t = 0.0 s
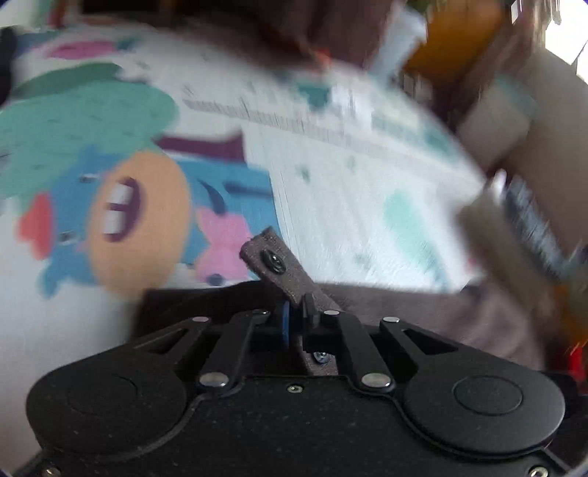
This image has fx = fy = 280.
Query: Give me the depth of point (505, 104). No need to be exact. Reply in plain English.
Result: Point (505, 104) sits about 98 cm away.
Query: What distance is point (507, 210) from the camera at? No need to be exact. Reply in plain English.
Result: Point (507, 210) sits about 44 cm away.
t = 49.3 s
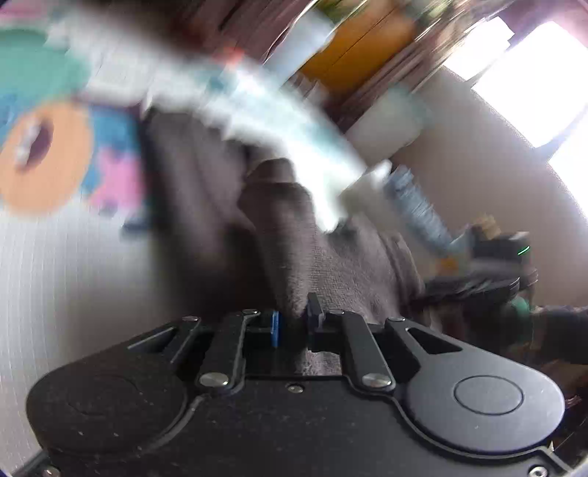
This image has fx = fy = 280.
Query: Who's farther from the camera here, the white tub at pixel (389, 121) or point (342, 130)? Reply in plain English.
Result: Looks like point (342, 130).
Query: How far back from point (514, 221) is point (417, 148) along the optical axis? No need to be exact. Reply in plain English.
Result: Approximately 37 cm.
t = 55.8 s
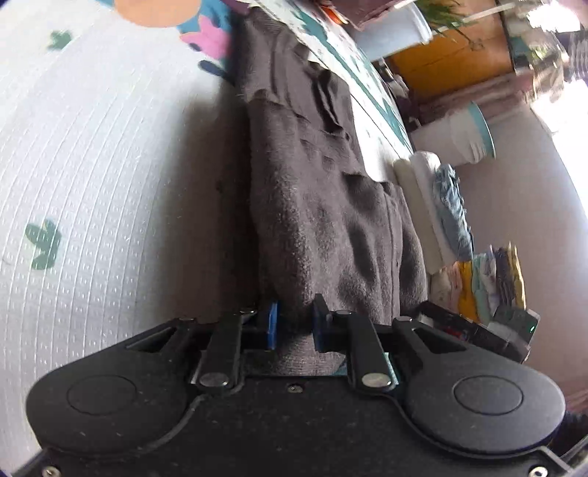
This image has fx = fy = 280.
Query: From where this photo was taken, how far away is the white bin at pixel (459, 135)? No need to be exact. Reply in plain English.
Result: Approximately 120 cm.
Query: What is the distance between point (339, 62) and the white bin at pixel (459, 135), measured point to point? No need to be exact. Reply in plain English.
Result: About 97 cm, straight-line.
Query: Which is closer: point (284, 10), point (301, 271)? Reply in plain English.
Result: Closer: point (301, 271)
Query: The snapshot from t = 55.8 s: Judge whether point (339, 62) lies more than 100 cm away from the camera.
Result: No.
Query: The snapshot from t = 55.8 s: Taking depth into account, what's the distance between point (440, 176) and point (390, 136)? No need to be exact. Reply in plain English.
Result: approx 27 cm
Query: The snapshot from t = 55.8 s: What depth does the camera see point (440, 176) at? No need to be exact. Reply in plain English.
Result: That's 56 cm.
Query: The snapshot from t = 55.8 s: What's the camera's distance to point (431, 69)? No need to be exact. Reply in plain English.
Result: Somewhere near 140 cm.
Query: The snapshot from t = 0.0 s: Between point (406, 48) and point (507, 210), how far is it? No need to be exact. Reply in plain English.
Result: Best guess: 94 cm.
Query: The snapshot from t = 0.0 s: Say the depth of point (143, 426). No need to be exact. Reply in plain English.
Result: That's 4 cm.
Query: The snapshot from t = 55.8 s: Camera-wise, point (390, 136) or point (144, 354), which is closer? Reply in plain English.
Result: Point (144, 354) is closer to the camera.
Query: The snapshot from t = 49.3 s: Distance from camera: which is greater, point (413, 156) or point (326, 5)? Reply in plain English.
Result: Point (413, 156).
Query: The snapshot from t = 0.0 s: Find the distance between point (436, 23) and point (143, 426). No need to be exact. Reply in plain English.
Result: approx 190 cm
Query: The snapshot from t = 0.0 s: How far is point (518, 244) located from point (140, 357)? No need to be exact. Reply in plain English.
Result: Somewhere around 62 cm.
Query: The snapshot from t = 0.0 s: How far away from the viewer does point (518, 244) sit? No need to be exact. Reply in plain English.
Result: About 42 cm from the camera.
